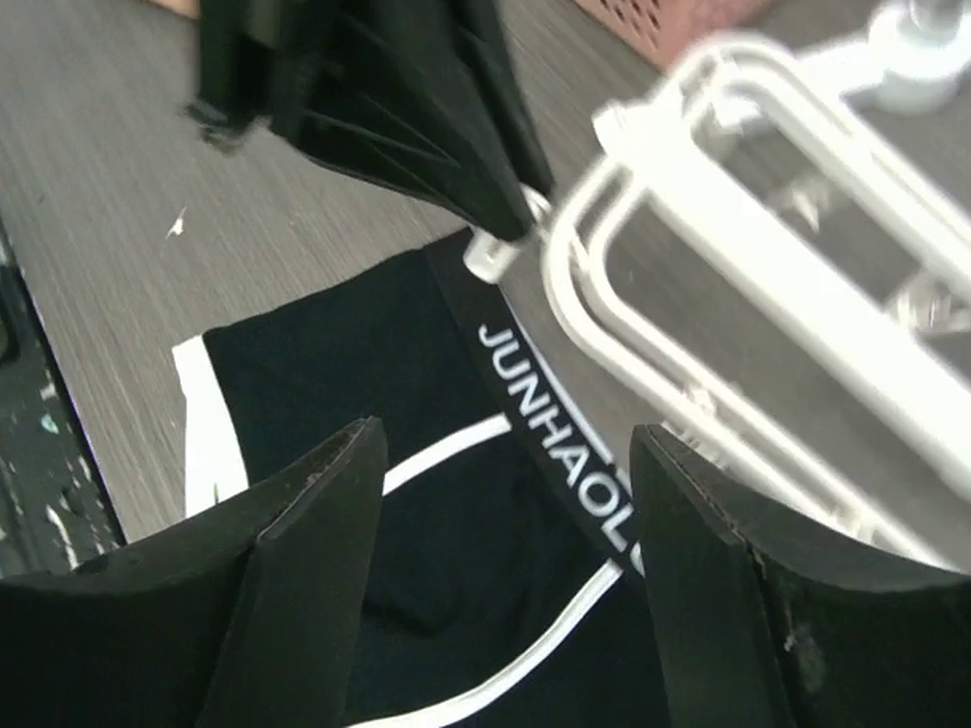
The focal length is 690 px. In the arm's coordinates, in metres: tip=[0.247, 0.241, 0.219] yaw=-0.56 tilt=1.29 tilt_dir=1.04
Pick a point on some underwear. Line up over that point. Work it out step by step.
Underwear: pixel (503, 640)
Spot straight below the gripper: (548, 555)
Error right in the picture ≈ -0.022 m
Error up in the picture ≈ -0.037 m
Picture right, in the arm's axes = (cos(yaw), sin(yaw)) = (cos(-0.56), sin(-0.56)) = (0.847, -0.531)
Picture up, in the arm's axes = (-sin(yaw), cos(yaw)) = (0.531, 0.847)
Move = error right × picture right + error up × picture up = -0.022 × (0.847, -0.531) + (-0.037) × (0.531, 0.847) = (-0.038, -0.020) m
Goal = tip + move = (0.247, 0.241) + (-0.038, -0.020) = (0.209, 0.221) m
Distance to move = √((-0.038)² + (-0.020)²) = 0.043 m
Lined up already (within 0.02 m)? 0.043 ≥ 0.02, so no
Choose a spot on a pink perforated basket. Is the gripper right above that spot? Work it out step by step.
Pink perforated basket: pixel (663, 2)
Spot straight below the gripper: (548, 555)
Error right in the picture ≈ 0.070 m
Error up in the picture ≈ 0.278 m
Picture right, in the arm's axes = (cos(yaw), sin(yaw)) = (cos(-0.56), sin(-0.56)) = (0.847, -0.531)
Picture up, in the arm's axes = (-sin(yaw), cos(yaw)) = (0.531, 0.847)
Move = error right × picture right + error up × picture up = 0.070 × (0.847, -0.531) + 0.278 × (0.531, 0.847) = (0.207, 0.198) m
Goal = tip + move = (0.247, 0.241) + (0.207, 0.198) = (0.454, 0.439) m
Distance to move = √(0.207² + 0.198²) = 0.286 m
Lined up (within 0.02 m)? 0.286 ≥ 0.02, so no
